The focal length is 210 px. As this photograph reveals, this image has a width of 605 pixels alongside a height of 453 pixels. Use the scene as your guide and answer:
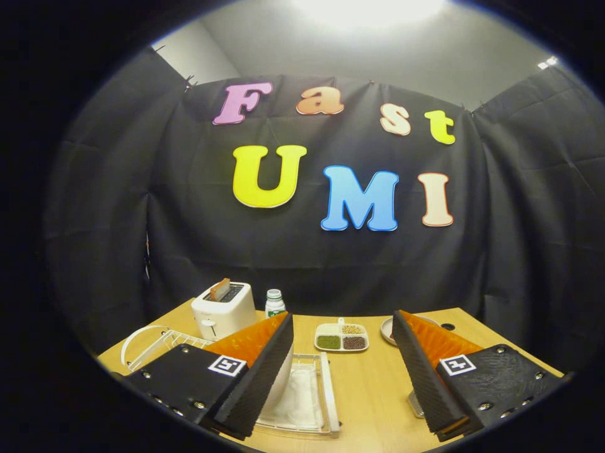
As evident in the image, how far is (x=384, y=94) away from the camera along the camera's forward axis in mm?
871

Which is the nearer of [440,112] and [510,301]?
[510,301]

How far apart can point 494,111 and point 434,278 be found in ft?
4.059

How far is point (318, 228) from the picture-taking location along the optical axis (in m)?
0.853

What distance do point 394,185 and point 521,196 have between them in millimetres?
683

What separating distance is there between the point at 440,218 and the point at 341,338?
2.457ft

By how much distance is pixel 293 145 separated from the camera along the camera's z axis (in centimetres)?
87.0

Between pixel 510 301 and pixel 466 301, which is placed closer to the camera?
pixel 510 301

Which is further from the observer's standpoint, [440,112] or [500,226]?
[440,112]

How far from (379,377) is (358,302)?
521mm

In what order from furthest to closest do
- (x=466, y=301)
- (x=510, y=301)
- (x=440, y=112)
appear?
(x=440, y=112) → (x=466, y=301) → (x=510, y=301)

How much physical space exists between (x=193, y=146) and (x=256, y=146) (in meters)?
0.342

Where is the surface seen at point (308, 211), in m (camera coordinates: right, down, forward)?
(0.023, -0.070, 0.856)

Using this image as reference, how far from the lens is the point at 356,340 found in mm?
492

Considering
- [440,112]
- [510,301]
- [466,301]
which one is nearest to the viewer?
[510,301]

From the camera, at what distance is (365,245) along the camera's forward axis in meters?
0.844

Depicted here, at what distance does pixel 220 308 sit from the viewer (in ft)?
1.327

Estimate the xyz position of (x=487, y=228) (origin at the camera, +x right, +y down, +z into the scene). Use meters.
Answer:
(0.933, -0.003, 0.746)

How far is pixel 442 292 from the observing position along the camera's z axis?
0.769m

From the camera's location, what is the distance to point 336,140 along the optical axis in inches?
34.09

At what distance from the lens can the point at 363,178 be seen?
0.856 m

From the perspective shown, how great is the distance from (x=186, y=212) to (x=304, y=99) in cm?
84.1

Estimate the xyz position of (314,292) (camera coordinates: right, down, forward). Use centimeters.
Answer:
(4.4, 32.2, 84.5)
